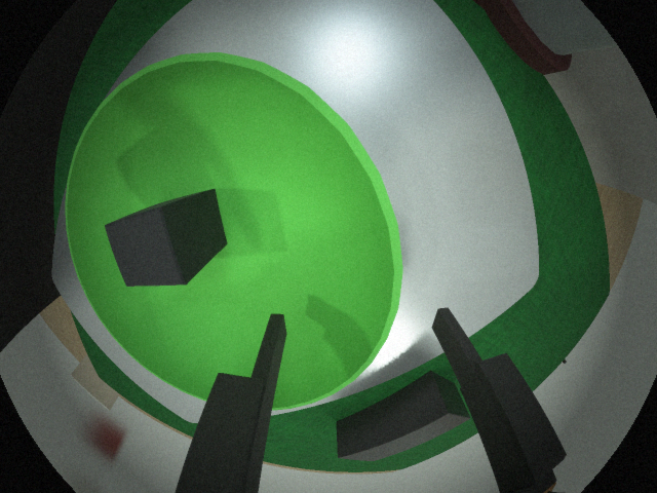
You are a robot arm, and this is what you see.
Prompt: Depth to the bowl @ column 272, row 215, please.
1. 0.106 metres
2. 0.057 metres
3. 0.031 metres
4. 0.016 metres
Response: 1.

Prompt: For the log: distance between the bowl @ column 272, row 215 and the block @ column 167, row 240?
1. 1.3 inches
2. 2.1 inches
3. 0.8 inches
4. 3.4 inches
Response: 2.

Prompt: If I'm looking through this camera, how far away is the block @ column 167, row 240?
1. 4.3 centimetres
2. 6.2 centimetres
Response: 2.

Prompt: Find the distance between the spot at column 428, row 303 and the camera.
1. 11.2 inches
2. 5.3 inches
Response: 2.

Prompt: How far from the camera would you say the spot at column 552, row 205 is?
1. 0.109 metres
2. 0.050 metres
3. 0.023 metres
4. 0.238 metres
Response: 1.

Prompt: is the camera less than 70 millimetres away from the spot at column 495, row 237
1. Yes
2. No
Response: 2.

